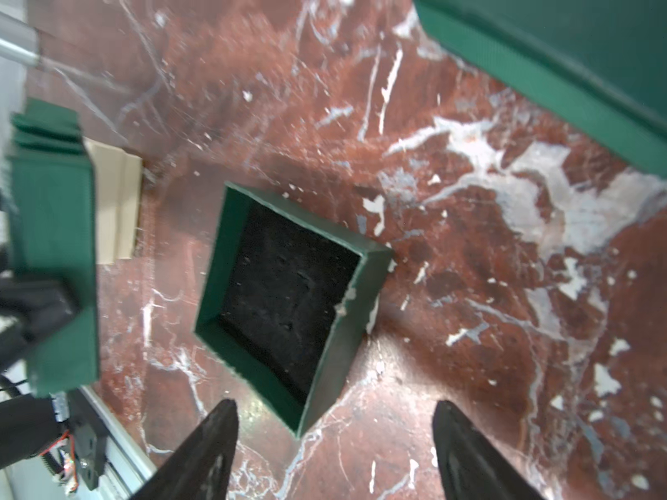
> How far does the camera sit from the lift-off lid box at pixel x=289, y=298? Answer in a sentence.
The lift-off lid box at pixel x=289, y=298 has a depth from the camera of 140 mm.
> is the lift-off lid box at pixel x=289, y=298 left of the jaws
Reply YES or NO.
YES.
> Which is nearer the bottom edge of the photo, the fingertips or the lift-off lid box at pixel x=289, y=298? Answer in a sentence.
The fingertips are closer to the bottom edge than the lift-off lid box at pixel x=289, y=298.
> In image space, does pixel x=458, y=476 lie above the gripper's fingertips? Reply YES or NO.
NO.
